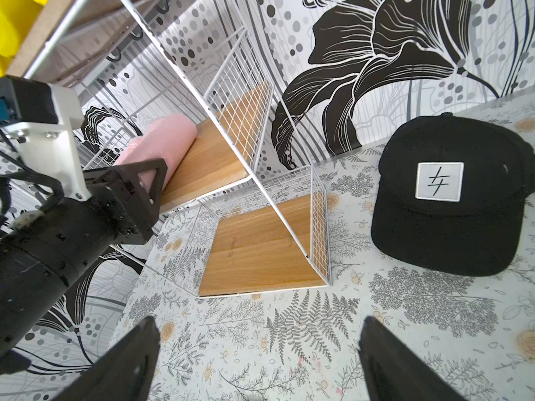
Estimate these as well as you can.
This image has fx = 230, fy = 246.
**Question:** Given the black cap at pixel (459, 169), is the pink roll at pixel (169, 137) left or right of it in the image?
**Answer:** Left.

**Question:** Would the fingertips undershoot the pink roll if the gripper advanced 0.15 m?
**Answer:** Yes.

